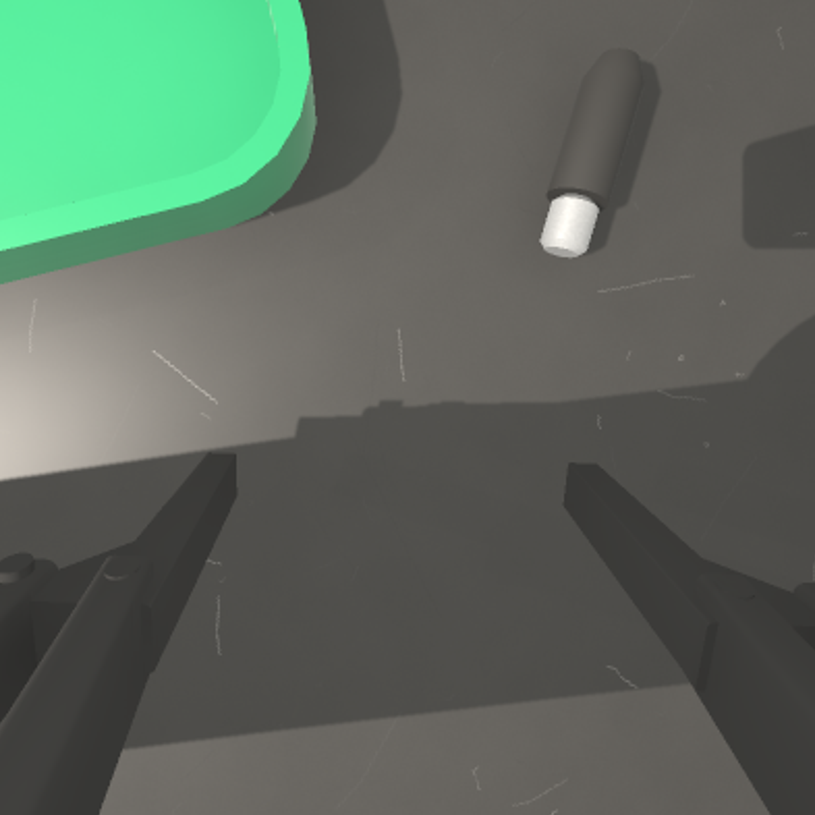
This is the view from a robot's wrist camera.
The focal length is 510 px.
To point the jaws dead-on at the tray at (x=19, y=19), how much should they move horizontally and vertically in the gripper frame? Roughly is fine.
Left: 99 mm, up: 109 mm
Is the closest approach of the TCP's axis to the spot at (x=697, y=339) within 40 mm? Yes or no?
No
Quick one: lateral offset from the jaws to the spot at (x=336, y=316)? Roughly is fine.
Left: 16 mm
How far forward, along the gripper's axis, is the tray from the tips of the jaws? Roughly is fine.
Approx. 40 mm
